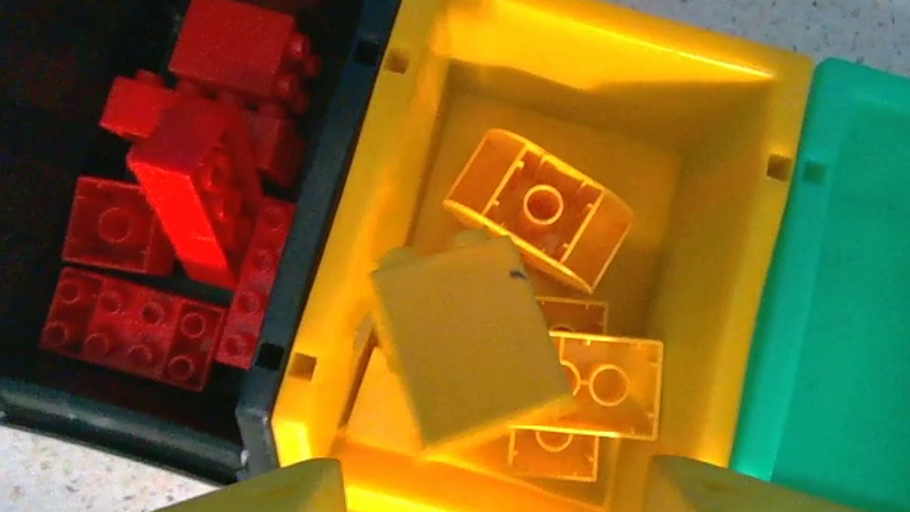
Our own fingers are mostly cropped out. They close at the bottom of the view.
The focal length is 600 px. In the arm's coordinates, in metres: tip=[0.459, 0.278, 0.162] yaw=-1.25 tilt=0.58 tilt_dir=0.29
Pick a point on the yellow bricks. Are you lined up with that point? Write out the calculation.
Yellow bricks: pixel (468, 338)
Spot straight below the gripper: (487, 401)
Error right in the image ≈ -0.005 m
Error up in the image ≈ 0.024 m
Image right, in the arm's axes = (cos(yaw), sin(yaw)) = (cos(-1.25), sin(-1.25)) = (0.315, -0.949)
Image up, in the arm's axes = (-sin(yaw), cos(yaw)) = (0.949, 0.315)
Move = error right * image right + error up * image up = -0.005 * (0.315, -0.949) + 0.024 * (0.949, 0.315) = (0.021, 0.012) m
Target = tip + move = (0.459, 0.278) + (0.021, 0.012) = (0.480, 0.290) m
Distance to move = sqrt(0.021^2 + 0.012^2) = 0.024 m
Lined up (within 0.02 m)? 0.024 >= 0.02, so no
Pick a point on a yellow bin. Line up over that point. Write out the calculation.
Yellow bin: pixel (604, 50)
Spot straight below the gripper: (487, 401)
Error right in the image ≈ 0.036 m
Error up in the image ≈ 0.109 m
Image right, in the arm's axes = (cos(yaw), sin(yaw)) = (cos(-1.25), sin(-1.25)) = (0.315, -0.949)
Image up, in the arm's axes = (-sin(yaw), cos(yaw)) = (0.949, 0.315)
Move = error right * image right + error up * image up = 0.036 * (0.315, -0.949) + 0.109 * (0.949, 0.315) = (0.115, 0.000) m
Target = tip + move = (0.459, 0.278) + (0.115, 0.000) = (0.574, 0.278) m
Distance to move = sqrt(0.115^2 + 0.000^2) = 0.115 m
Lined up to begin with (within 0.02 m)? 0.115 >= 0.02, so no
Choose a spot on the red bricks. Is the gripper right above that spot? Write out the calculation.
Red bricks: pixel (196, 187)
Spot straight below the gripper: (487, 401)
Error right in the image ≈ -0.086 m
Error up in the image ≈ 0.070 m
Image right, in the arm's axes = (cos(yaw), sin(yaw)) = (cos(-1.25), sin(-1.25)) = (0.315, -0.949)
Image up, in the arm's axes = (-sin(yaw), cos(yaw)) = (0.949, 0.315)
Move = error right * image right + error up * image up = -0.086 * (0.315, -0.949) + 0.070 * (0.949, 0.315) = (0.039, 0.104) m
Target = tip + move = (0.459, 0.278) + (0.039, 0.104) = (0.498, 0.382) m
Distance to move = sqrt(0.039^2 + 0.104^2) = 0.111 m
Lined up (within 0.02 m)? 0.111 >= 0.02, so no
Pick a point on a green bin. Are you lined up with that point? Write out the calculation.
Green bin: pixel (892, 277)
Spot straight below the gripper: (487, 401)
Error right in the image ≈ 0.165 m
Error up in the image ≈ 0.046 m
Image right, in the arm's axes = (cos(yaw), sin(yaw)) = (cos(-1.25), sin(-1.25)) = (0.315, -0.949)
Image up, in the arm's axes = (-sin(yaw), cos(yaw)) = (0.949, 0.315)
Move = error right * image right + error up * image up = 0.165 * (0.315, -0.949) + 0.046 * (0.949, 0.315) = (0.096, -0.142) m
Target = tip + move = (0.459, 0.278) + (0.096, -0.142) = (0.555, 0.136) m
Distance to move = sqrt(0.096^2 + (-0.142)^2) = 0.171 m
Lined up (within 0.02 m)? 0.171 >= 0.02, so no
